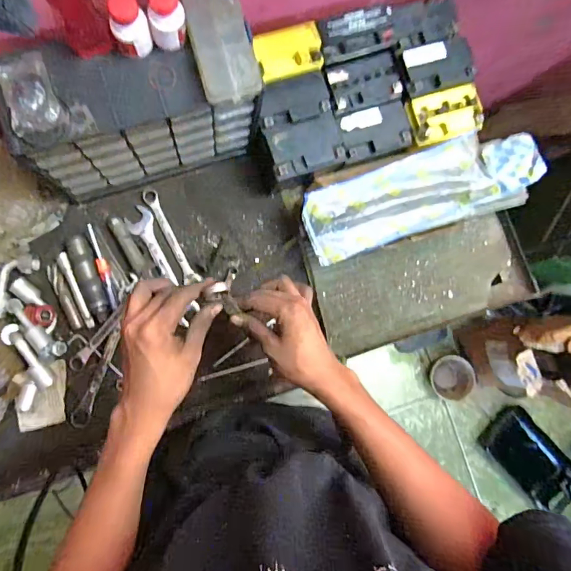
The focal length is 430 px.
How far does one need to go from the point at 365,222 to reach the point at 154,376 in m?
0.388

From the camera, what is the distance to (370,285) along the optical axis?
72.5 centimetres

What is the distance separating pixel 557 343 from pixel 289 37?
954 millimetres

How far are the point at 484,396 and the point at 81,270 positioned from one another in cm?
131.4

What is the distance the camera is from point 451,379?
146.2 centimetres

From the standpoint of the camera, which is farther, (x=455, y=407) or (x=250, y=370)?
(x=455, y=407)

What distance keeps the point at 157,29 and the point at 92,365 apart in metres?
0.468

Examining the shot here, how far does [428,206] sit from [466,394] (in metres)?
1.004

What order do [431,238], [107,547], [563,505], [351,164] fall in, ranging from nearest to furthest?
1. [107,547]
2. [351,164]
3. [431,238]
4. [563,505]

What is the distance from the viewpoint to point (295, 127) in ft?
2.004

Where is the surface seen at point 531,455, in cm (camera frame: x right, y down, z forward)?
(76.3, 52.7, 144.6)

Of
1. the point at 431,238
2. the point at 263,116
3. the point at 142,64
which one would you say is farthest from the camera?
the point at 431,238

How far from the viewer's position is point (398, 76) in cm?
64.1

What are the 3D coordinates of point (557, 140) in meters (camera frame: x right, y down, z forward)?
(0.806, -0.436, 1.331)

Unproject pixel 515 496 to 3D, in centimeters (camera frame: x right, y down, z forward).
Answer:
(70.4, 64.7, 142.9)

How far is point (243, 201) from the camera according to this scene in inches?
27.12

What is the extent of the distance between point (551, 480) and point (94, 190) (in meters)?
1.558

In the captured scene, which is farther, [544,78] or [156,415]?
[544,78]

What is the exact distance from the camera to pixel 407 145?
0.663 metres

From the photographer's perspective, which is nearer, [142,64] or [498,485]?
[142,64]

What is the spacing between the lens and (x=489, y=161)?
0.650 m

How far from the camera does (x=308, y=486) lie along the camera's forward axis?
395mm

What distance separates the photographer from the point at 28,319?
59.6 centimetres
